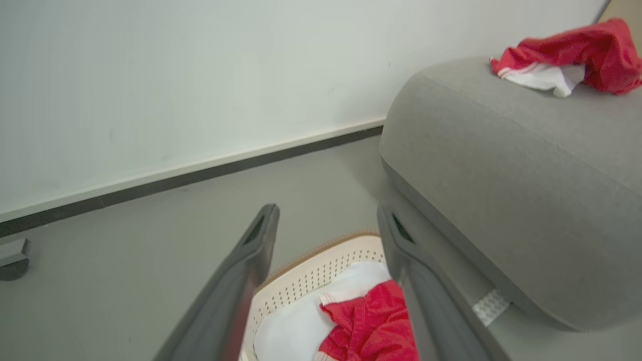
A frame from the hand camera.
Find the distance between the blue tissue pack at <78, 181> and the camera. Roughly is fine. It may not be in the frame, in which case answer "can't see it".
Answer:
can't see it
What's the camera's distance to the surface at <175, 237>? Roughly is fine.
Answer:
23 inches
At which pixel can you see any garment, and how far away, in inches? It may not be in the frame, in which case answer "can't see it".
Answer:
<373, 326>, 14 inches
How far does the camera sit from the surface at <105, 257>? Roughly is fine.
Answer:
21 inches
